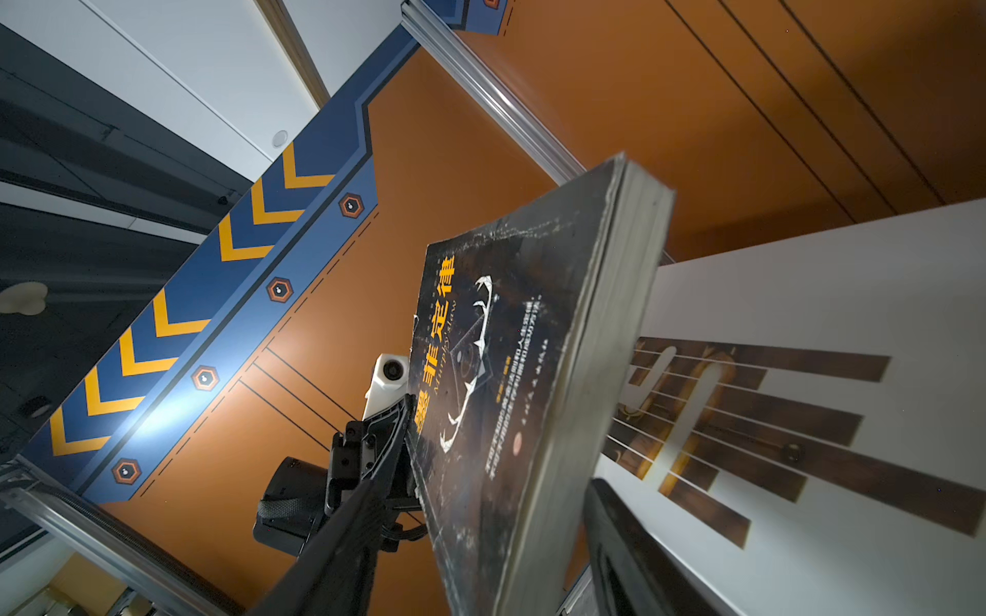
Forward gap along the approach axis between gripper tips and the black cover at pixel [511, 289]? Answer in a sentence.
Counting only the direction the gripper points, the black cover at pixel [511, 289] is ahead of the jaw tips by 54 mm.

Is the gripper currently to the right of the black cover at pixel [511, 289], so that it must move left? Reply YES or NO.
NO

